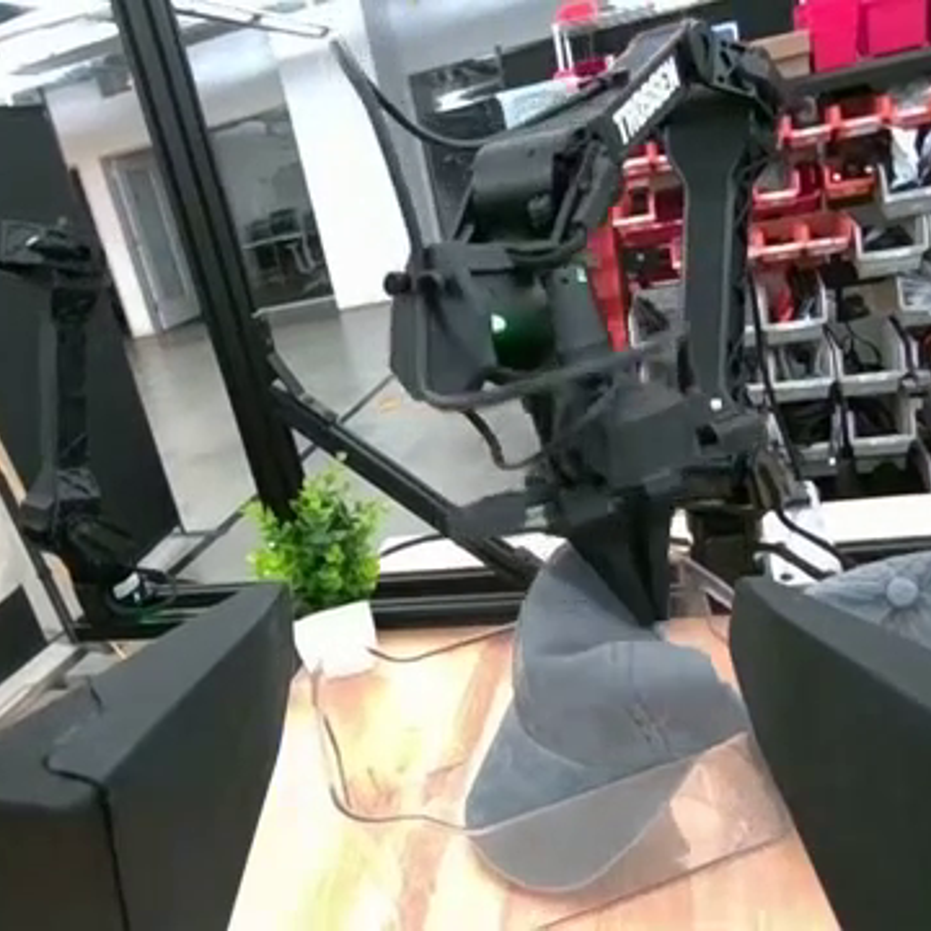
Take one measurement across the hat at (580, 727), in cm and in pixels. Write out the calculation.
True size: about 15.9 cm
Endpoints: (482, 851), (656, 633)
Size in the image = sqrt((656 - 482)^2 + (851 - 633)^2) = 279 px
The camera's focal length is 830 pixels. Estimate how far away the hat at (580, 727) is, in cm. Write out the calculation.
Depth = focal length * true size / size in the image = 830 * 15.9 / 279 = 47.3 cm
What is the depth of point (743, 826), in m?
0.462
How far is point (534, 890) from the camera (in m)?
0.455
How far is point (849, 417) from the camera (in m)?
2.032
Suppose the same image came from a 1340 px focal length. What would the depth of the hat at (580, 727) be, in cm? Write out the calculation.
Depth = focal length * true size / size in the image = 1340 * 15.9 / 279 = 76.4 cm
